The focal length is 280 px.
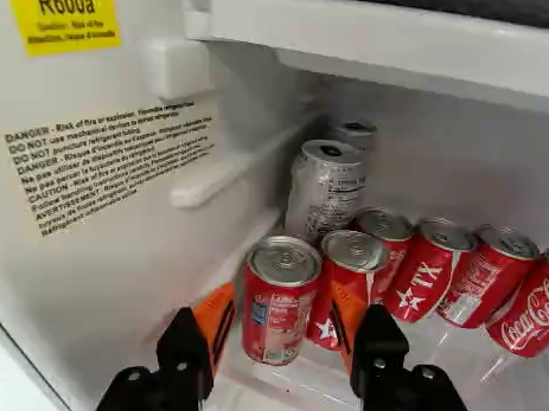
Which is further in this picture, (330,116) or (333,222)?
(330,116)

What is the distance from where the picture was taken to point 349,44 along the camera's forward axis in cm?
10.2

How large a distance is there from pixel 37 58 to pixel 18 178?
0.031 meters

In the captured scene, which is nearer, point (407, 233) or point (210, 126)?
point (210, 126)

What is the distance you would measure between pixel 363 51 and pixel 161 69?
0.242ft

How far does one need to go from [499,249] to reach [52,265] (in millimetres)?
313

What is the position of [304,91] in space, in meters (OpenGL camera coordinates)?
(0.027, 0.101, -0.272)

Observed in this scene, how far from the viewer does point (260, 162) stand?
0.219 m

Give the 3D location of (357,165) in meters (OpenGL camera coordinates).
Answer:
(0.068, 0.032, -0.237)

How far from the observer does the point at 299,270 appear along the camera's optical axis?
0.194 m

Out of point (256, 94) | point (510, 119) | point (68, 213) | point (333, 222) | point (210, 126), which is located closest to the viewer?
point (68, 213)

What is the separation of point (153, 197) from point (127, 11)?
0.065 metres

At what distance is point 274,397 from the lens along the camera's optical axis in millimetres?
203

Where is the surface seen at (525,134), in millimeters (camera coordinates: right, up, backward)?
(269, 76, -303)

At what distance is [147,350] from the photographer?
0.149m

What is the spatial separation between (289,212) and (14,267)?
20.4cm

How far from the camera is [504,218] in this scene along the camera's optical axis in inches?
13.47

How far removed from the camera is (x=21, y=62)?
0.075 m

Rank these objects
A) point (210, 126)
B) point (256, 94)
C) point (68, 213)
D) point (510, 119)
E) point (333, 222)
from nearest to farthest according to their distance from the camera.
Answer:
point (68, 213) < point (210, 126) < point (256, 94) < point (333, 222) < point (510, 119)

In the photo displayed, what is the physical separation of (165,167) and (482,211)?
38.2cm

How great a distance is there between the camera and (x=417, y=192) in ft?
1.235

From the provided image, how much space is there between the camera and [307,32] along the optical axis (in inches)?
4.17

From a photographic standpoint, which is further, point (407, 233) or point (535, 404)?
point (535, 404)
